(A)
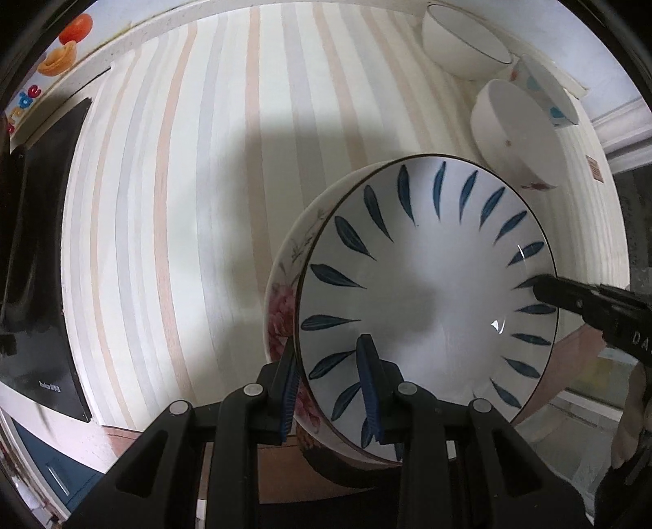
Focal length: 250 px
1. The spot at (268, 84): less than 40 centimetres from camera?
yes
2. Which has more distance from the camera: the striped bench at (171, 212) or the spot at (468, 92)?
The farther one is the spot at (468, 92).
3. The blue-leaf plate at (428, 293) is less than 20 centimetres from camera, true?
yes
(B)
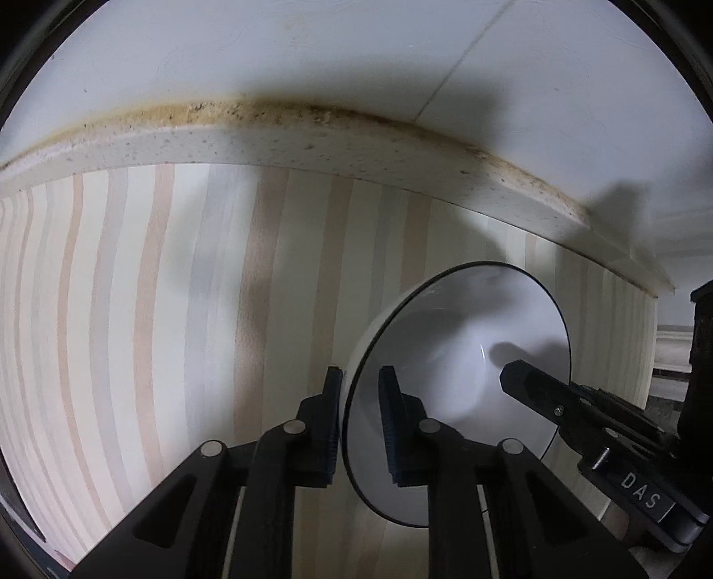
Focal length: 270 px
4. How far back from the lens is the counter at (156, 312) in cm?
Roughly 10.6 centimetres.
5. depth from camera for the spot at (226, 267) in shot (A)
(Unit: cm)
Depth: 16.4 centimetres.
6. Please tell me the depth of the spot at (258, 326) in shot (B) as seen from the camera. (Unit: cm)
Estimated at 11.6 centimetres.
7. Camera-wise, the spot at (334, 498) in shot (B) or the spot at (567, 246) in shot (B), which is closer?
The spot at (334, 498) in shot (B) sits closer.
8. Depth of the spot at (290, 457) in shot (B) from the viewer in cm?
Close to 6.4 centimetres.
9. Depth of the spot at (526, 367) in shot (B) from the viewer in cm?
The camera is 10.6 centimetres from the spot at (526, 367) in shot (B).
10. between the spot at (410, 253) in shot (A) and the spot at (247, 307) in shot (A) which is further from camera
The spot at (247, 307) in shot (A) is further away.
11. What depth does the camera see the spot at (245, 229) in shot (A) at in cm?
About 16.7 centimetres from the camera.
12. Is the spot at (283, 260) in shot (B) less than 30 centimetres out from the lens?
yes
